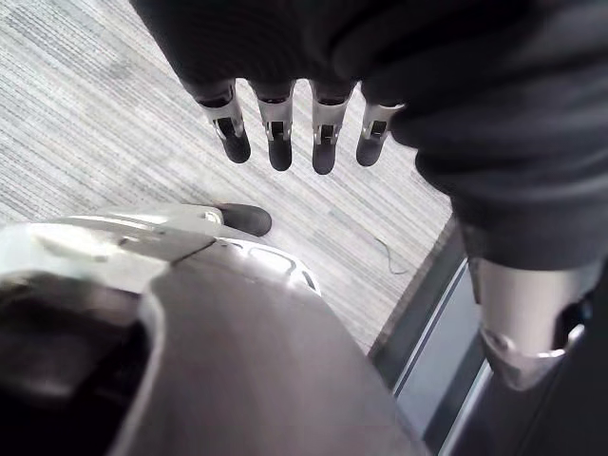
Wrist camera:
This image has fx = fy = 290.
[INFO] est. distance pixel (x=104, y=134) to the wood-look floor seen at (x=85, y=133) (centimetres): 2.9
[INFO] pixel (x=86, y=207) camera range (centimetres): 50.2
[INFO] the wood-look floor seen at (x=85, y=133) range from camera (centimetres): 49.4
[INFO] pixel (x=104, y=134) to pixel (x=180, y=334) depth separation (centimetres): 41.4
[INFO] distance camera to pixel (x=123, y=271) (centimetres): 11.3
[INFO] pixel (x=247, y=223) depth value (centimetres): 52.9
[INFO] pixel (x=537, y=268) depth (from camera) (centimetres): 6.6
